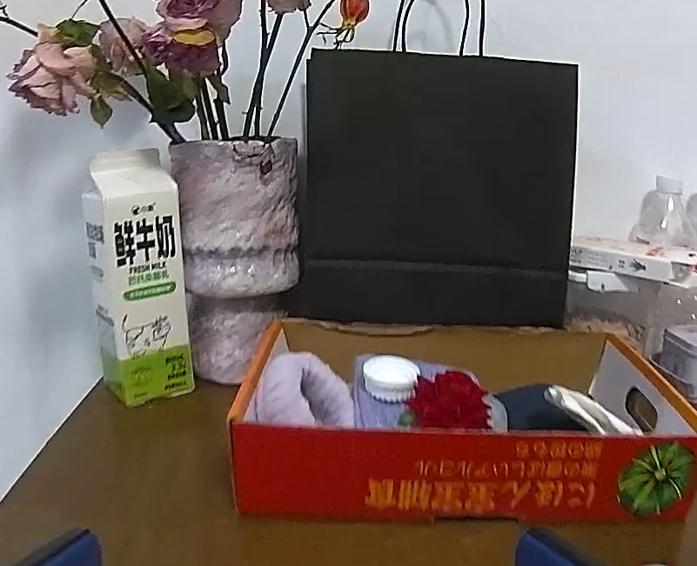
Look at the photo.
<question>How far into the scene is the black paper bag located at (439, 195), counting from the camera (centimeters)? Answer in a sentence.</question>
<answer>The range from the camera to the black paper bag located at (439, 195) is 59.6 centimeters.</answer>
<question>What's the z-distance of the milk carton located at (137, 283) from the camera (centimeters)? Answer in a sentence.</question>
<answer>The camera sees the milk carton located at (137, 283) at a depth of 55.9 centimeters.</answer>
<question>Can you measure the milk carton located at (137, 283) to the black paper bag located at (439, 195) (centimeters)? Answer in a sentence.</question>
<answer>The direct distance between the milk carton located at (137, 283) and the black paper bag located at (439, 195) works out to 28.5 centimeters.</answer>
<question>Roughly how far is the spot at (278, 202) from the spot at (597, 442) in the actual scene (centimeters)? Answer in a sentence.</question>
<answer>As the crow flies, the spot at (278, 202) to the spot at (597, 442) is 35.5 centimeters.</answer>
